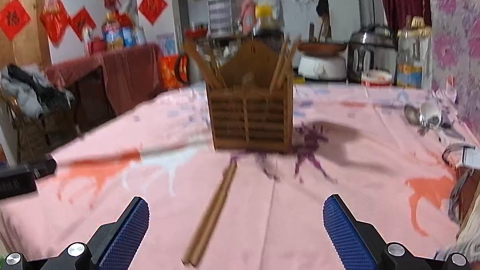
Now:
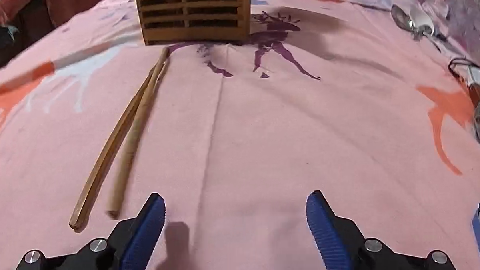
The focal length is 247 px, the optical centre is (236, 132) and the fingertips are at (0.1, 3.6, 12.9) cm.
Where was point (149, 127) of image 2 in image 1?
[225, 209]
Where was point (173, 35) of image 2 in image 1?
[236, 145]
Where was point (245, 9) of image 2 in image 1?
[289, 129]
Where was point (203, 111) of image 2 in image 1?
[262, 204]
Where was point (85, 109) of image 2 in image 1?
[177, 194]
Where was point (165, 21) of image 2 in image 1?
[231, 134]
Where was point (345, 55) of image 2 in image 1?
[358, 161]
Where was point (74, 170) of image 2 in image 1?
[179, 232]
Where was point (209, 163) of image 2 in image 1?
[266, 233]
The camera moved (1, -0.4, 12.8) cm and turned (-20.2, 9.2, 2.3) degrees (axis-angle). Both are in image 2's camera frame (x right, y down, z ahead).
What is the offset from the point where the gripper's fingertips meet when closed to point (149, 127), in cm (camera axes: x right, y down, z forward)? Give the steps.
Same point in image 1: (225, 209)
Lens distortion: too large to triangulate
Depth by eye ~ 18.1 cm
Right of the camera ~ -6.7 cm
Down from the camera ~ -0.3 cm
Offset = (right, down, depth) - fingertips = (-6.7, -0.3, 18.1) - (0.1, 3.6, 12.9) = (-6.8, -3.9, 5.2) cm
Between the fingers? no
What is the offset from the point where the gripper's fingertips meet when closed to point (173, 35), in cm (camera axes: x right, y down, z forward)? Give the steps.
Same point in image 1: (236, 145)
Lens distortion: too large to triangulate
Depth by eye ~ 30.1 cm
Right of the camera ~ -8.4 cm
Down from the camera ~ -12.8 cm
Offset = (right, down, depth) - fingertips = (-8.4, -12.8, 30.1) - (0.1, 3.6, 12.9) = (-8.5, -16.4, 17.2) cm
Between the fingers? no
